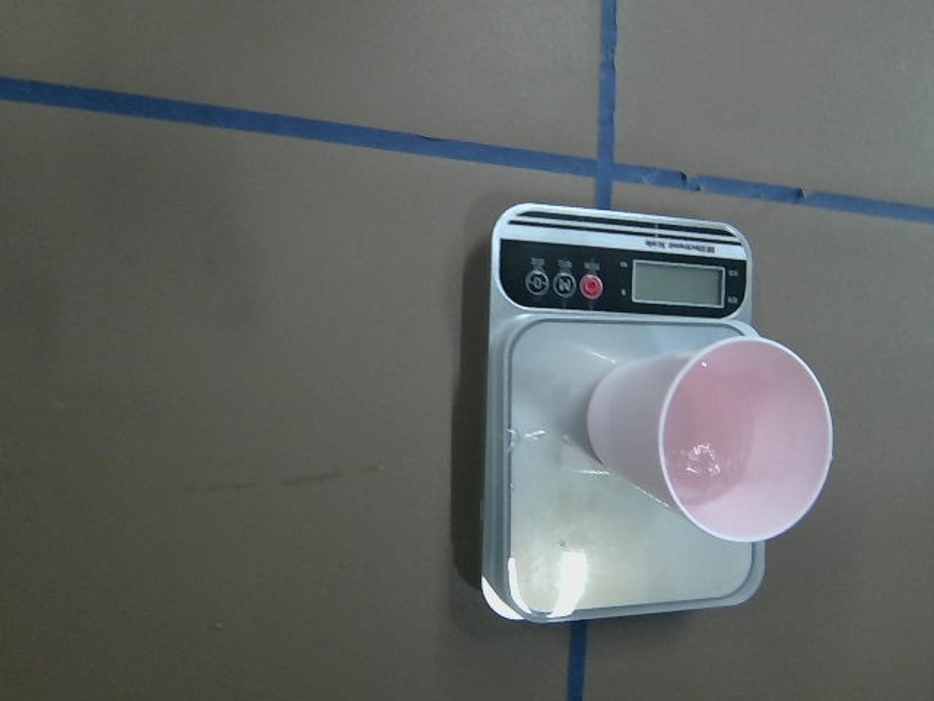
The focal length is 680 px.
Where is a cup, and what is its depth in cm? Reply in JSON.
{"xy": [718, 430], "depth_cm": 31.5}
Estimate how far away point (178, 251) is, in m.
0.317
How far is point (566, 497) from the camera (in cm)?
33.2
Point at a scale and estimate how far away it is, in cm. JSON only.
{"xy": [599, 291], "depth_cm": 35.0}
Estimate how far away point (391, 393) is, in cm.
34.4
